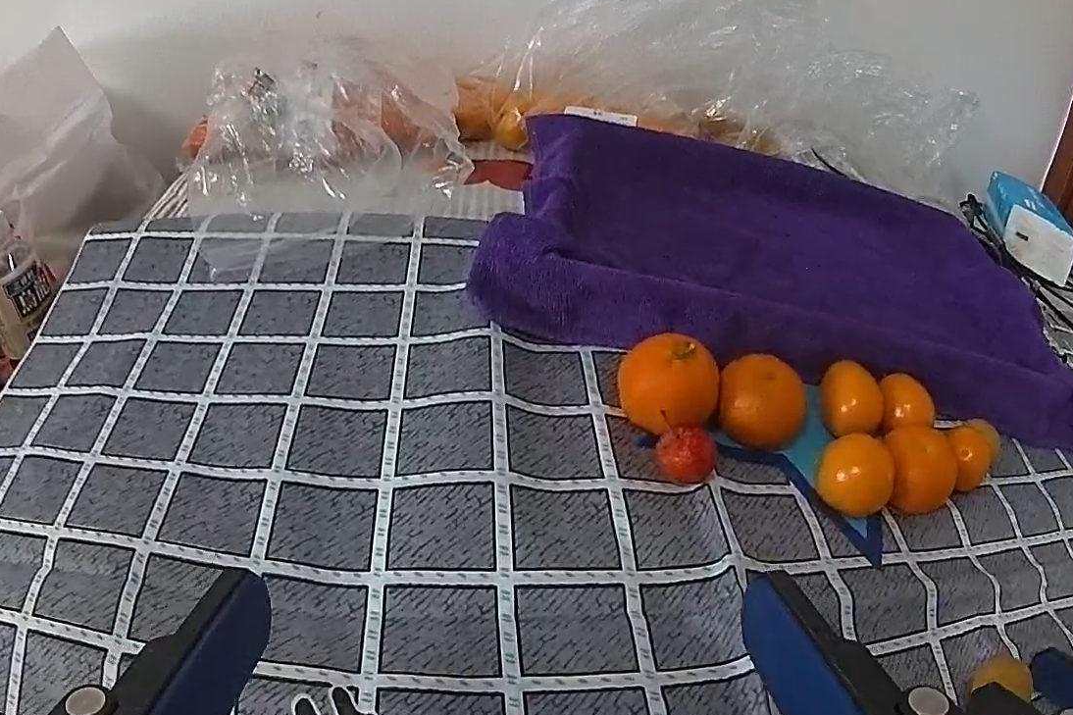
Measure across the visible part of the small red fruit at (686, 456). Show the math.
True size ≈ 2.3 cm
Edge pixels: (655, 460), (715, 453)
Size in pixels = √((715 - 655)² + (460 - 453)²) = 60 px
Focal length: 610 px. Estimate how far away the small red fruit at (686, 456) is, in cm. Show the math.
Depth = focal length × true size / size in pixels = 610 × 2.3 / 60 = 23.4 cm
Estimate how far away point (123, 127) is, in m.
0.490
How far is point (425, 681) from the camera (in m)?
0.165
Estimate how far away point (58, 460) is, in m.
0.203
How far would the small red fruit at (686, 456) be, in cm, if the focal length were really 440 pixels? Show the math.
Depth = focal length × true size / size in pixels = 440 × 2.3 / 60 = 16.9 cm
